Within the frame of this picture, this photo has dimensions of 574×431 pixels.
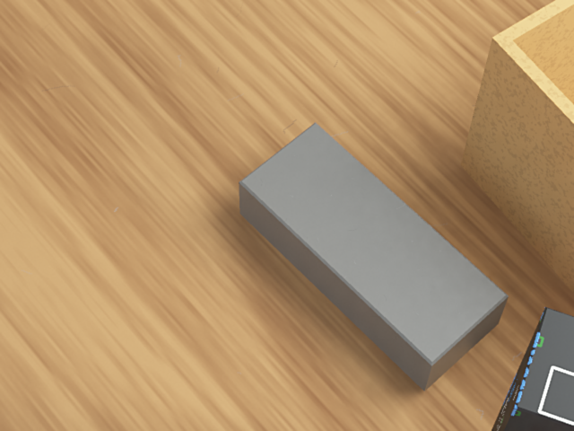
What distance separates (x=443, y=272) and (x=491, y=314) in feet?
0.10

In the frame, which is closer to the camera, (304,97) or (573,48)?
(573,48)

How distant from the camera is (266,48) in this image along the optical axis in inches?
30.83

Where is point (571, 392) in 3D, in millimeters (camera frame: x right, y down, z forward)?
(105, 66, 485)

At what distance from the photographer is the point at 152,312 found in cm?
69.8

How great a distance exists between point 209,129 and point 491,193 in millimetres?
164

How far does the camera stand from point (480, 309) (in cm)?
66.1

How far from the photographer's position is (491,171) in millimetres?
717

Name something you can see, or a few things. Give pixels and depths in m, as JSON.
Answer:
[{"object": "block", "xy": [371, 255], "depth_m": 0.675}]

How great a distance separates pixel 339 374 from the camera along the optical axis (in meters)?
0.68

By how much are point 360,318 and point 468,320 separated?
5.8cm

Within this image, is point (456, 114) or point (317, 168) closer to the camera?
point (317, 168)

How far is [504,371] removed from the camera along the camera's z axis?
0.69 meters

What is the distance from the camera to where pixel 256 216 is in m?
0.71

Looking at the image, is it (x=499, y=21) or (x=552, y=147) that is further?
(x=499, y=21)

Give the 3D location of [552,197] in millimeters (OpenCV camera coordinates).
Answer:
(136, -9, 672)

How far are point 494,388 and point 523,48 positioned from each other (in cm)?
17.5

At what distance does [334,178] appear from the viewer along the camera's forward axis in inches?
27.45
